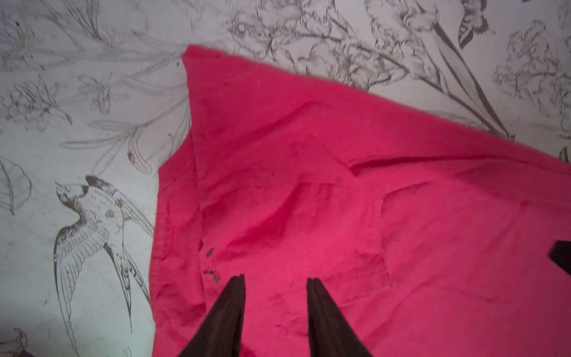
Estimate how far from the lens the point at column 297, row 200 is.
About 22.0 cm
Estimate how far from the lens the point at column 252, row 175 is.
About 21.2 cm
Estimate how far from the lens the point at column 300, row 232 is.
About 22.0 cm
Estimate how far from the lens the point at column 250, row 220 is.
About 20.9 cm
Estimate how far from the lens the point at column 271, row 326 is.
About 21.6 cm
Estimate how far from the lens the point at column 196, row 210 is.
About 20.4 cm
